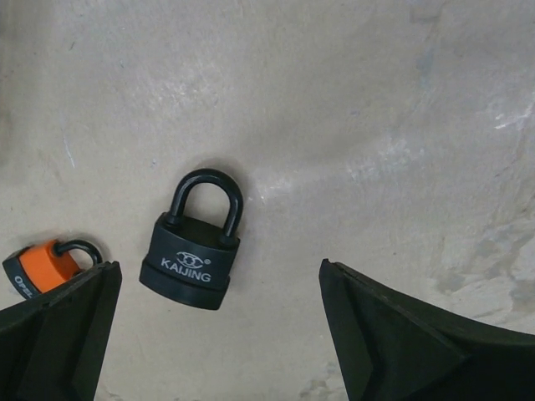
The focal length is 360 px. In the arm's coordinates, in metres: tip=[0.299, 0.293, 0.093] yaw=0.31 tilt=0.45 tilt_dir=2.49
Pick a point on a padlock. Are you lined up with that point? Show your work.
Padlock: at (187, 263)
Where the gripper would land: (256, 193)
Gap right in the image ≈ -0.034 m
Gap up in the image ≈ -0.038 m
Image right, in the arm's axes = (cos(yaw), sin(yaw)) = (cos(0.31), sin(0.31)) = (0.952, 0.305)
Image up, in the arm's axes = (-sin(yaw), cos(yaw)) = (-0.305, 0.952)
Move = gap right * image right + gap up * image up = -0.034 * (0.952, 0.305) + (-0.038) * (-0.305, 0.952) = (-0.021, -0.047) m
Target = tip + move = (0.299, 0.293) + (-0.021, -0.047) = (0.278, 0.246) m
Distance to move = sqrt((-0.021)^2 + (-0.047)^2) = 0.051 m
Lined up (within 0.02 m)? 0.051 >= 0.02, so no
